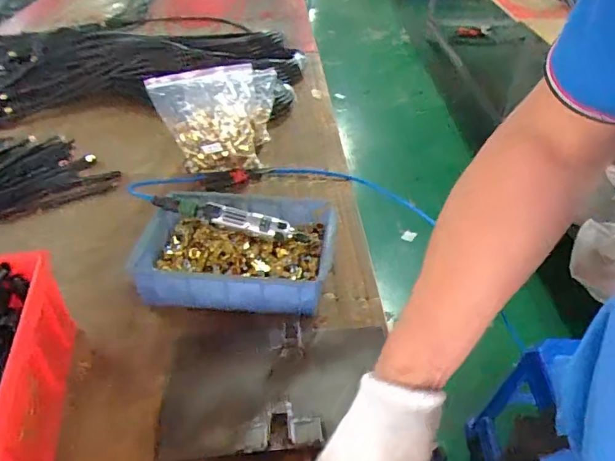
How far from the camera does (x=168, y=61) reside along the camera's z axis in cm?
137.4

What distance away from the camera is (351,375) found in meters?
0.608

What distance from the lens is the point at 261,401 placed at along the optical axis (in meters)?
0.592

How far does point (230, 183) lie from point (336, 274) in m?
0.346

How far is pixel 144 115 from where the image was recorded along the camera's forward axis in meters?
1.181

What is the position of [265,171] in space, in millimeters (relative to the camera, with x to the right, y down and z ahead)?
(-92, -128, 1024)

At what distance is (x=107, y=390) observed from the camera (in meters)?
0.606

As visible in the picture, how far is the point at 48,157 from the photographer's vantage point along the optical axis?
101.5 cm

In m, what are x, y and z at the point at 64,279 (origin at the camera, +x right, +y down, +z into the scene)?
(-0.377, 0.076, 0.728)

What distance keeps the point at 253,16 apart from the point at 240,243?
1.332 meters

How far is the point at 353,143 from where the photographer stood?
8.054 ft

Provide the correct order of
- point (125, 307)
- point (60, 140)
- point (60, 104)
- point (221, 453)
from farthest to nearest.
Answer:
point (60, 104) > point (60, 140) > point (125, 307) > point (221, 453)

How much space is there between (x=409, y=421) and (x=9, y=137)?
1144 millimetres

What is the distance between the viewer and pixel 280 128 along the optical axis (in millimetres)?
1160

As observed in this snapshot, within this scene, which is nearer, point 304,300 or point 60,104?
point 304,300

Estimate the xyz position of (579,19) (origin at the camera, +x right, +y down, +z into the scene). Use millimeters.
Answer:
(180, -139, 311)

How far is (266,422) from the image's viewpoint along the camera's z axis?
571mm

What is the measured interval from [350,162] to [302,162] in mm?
1323

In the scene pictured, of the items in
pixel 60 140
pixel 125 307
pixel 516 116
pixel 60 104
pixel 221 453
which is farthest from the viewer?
pixel 60 104

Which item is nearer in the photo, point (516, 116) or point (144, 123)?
point (516, 116)

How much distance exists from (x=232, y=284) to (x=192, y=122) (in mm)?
403

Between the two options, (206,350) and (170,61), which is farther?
(170,61)

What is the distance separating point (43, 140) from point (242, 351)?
2.575 feet
